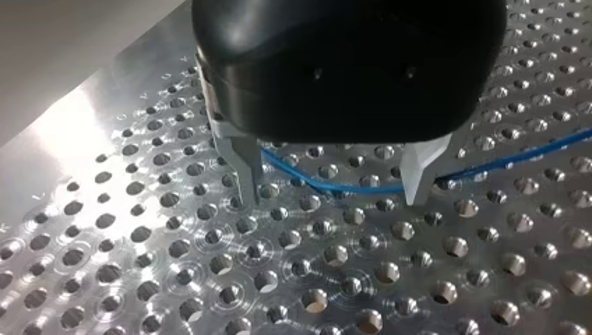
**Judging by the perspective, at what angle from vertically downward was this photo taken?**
Roughly 44°

